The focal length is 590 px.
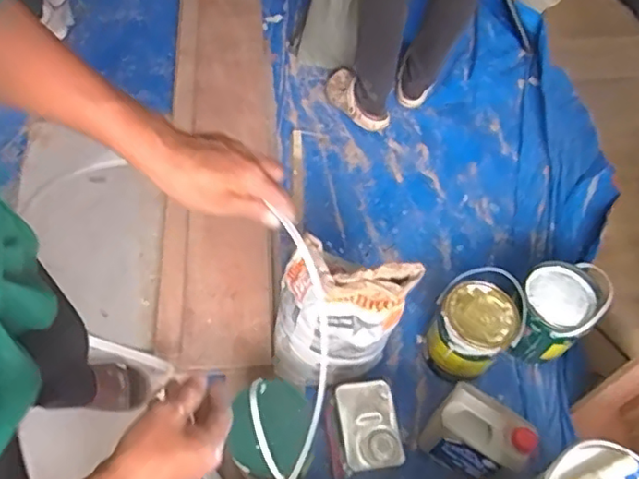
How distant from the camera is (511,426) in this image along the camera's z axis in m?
1.198

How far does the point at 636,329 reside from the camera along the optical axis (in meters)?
1.757

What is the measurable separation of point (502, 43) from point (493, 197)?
0.957 metres

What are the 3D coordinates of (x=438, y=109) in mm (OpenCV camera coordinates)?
(438, -482, 2218)

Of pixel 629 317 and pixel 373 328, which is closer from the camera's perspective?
pixel 373 328

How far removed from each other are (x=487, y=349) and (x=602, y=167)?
95.2cm

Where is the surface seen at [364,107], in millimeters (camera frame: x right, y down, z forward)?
(145, -431, 1947)

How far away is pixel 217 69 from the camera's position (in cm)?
204.9

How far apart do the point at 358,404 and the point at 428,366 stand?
1.372 feet

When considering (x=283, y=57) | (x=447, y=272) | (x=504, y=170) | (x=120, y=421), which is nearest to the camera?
(x=120, y=421)

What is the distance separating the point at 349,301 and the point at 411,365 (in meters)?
0.438

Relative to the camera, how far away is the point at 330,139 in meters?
1.989

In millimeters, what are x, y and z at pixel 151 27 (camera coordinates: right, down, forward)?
(-657, -832, 2297)

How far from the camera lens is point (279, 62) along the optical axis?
7.331 ft

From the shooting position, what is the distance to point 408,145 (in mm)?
2034

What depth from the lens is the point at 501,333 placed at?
1332 mm

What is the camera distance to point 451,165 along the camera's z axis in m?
1.977

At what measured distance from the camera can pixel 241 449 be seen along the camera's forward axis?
1.126 meters

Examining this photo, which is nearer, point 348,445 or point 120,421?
point 348,445

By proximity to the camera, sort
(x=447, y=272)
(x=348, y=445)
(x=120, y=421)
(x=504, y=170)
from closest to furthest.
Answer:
1. (x=348, y=445)
2. (x=120, y=421)
3. (x=447, y=272)
4. (x=504, y=170)

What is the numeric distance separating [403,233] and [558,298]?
48.9 centimetres

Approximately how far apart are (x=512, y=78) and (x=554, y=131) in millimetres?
350
